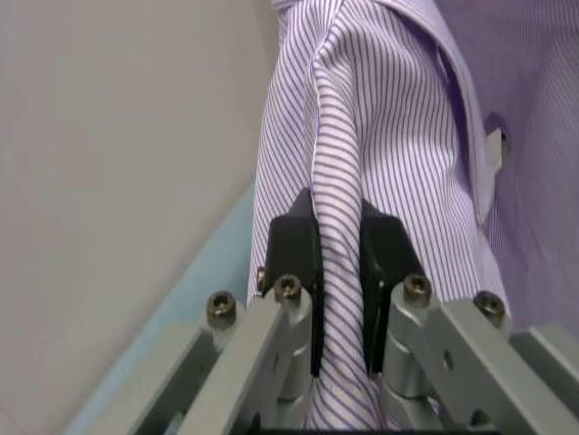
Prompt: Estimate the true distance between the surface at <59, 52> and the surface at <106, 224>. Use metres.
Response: About 0.195 metres, straight-line.

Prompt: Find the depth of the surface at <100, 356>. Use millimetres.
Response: It's 523 millimetres away.

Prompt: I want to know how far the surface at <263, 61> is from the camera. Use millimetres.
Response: It's about 885 millimetres away.

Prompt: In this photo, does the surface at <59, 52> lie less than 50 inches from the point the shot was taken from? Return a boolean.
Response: True

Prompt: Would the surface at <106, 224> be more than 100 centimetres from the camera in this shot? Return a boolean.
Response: False

